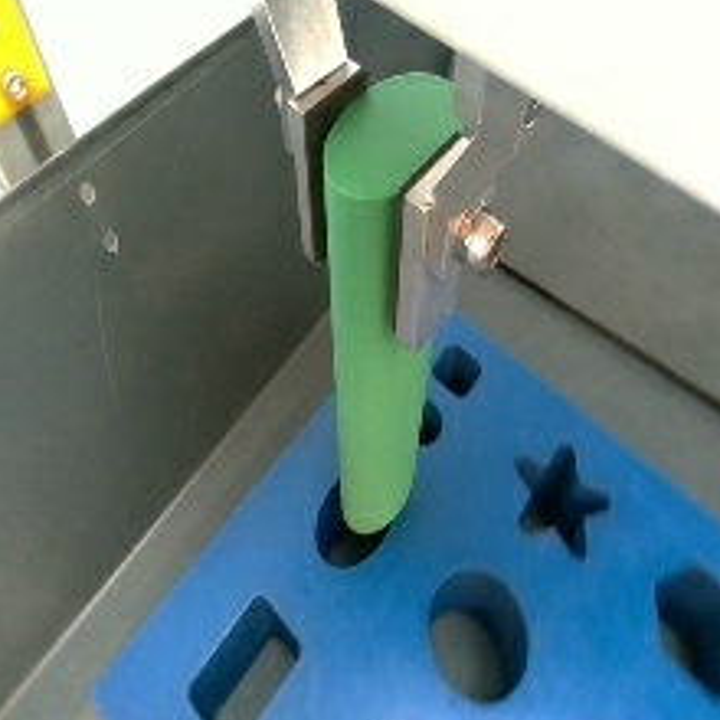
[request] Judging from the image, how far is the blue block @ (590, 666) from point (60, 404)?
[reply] 10.1 inches.
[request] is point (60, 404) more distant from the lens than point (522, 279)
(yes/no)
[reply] No.
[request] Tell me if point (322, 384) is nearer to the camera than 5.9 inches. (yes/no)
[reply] No.
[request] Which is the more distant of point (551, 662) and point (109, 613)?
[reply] Point (109, 613).
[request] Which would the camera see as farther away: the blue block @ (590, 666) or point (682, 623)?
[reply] Point (682, 623).
